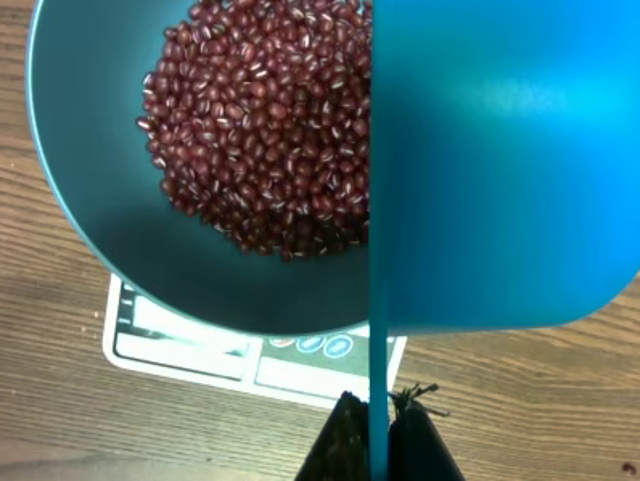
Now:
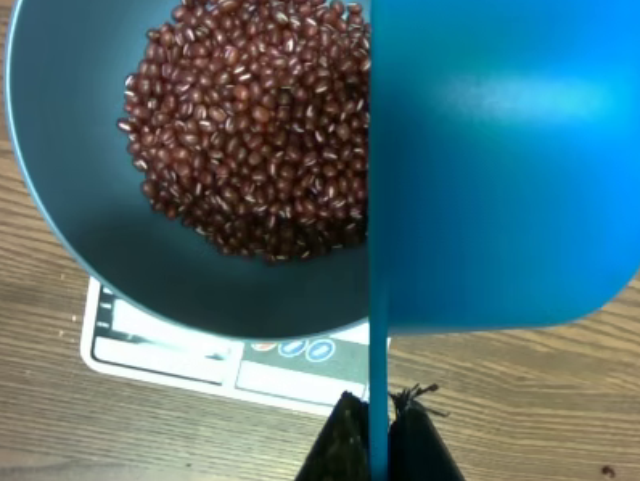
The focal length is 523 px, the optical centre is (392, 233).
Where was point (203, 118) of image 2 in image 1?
[220, 115]
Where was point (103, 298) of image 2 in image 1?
[125, 295]
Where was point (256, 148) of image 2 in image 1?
[273, 145]
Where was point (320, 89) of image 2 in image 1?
[336, 84]
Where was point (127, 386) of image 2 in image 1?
[148, 382]
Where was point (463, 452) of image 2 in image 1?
[481, 449]
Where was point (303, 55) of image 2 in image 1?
[318, 51]
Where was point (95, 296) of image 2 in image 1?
[116, 293]
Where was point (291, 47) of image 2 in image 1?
[307, 43]
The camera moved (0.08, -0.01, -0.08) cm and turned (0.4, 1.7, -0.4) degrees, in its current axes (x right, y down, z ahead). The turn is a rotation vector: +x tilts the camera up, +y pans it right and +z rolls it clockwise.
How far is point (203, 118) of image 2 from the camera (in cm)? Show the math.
Match in image 1: (220, 115)
Lens distortion: small
With the camera's turn undone = (220, 115) rotated by (-0.4, -1.7, 0.4) degrees = (204, 116)
Parallax in y = 116 − 118 = -2 px, too small to triangulate
Estimated depth ≈ 21.7 cm
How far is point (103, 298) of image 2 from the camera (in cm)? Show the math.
Match in image 1: (125, 295)
Lens distortion: small
With the camera's turn undone = (125, 295) rotated by (-0.4, -1.7, 0.4) degrees = (104, 298)
Parallax in x = 104 − 103 = 1 px, too small to triangulate
Estimated depth ≈ 25.7 cm
